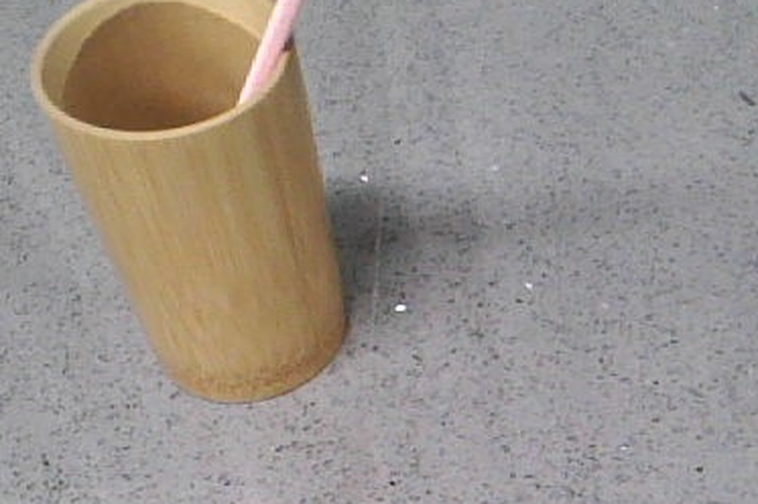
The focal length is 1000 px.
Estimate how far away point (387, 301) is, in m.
0.41
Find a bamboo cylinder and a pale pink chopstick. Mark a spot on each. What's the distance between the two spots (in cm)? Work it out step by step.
Bamboo cylinder: pixel (208, 192), depth ~ 29.6 cm
Pale pink chopstick: pixel (287, 5), depth ~ 28.4 cm
Gap in the image plane ~ 5.6 cm
Depth gap = 29.6 - 28.4 = 1.2 cm
Straight-line distance = sqrt(gap in the image plane**2 + depth gap**2) = sqrt(5.6**2 + 1.2**2) = 5.7 cm
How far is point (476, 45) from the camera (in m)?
0.51
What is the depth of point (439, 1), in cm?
53.5
